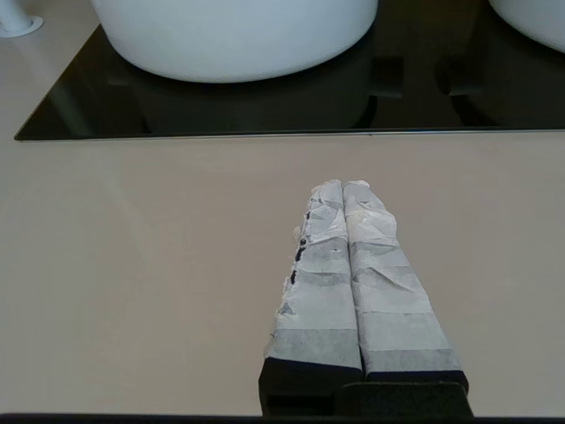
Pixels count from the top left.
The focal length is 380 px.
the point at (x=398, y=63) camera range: 15.3 in
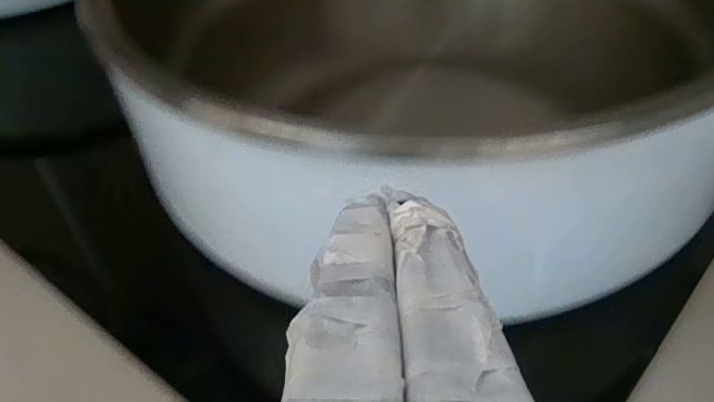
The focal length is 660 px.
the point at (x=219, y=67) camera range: 14.8 in
